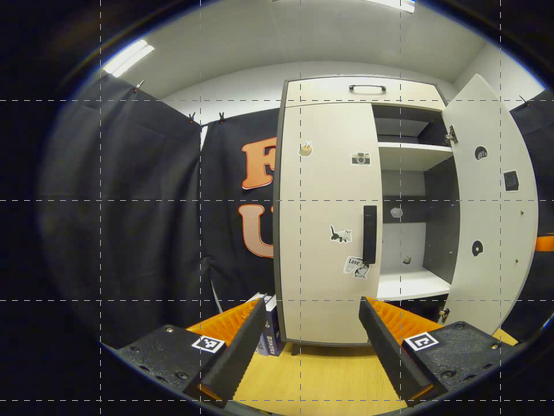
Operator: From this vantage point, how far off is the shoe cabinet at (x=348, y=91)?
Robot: 0.426 metres.
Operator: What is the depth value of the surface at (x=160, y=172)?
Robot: 0.812 metres.
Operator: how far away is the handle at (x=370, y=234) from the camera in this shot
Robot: 0.355 metres.
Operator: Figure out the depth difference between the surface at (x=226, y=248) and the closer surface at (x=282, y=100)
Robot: 0.551 metres.
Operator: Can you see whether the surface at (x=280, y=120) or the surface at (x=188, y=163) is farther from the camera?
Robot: The surface at (x=188, y=163).
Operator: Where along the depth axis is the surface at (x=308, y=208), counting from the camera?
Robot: 0.445 metres.
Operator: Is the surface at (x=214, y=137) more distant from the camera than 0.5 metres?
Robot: Yep.
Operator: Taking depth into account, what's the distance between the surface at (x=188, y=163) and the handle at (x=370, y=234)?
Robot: 1.055 metres.
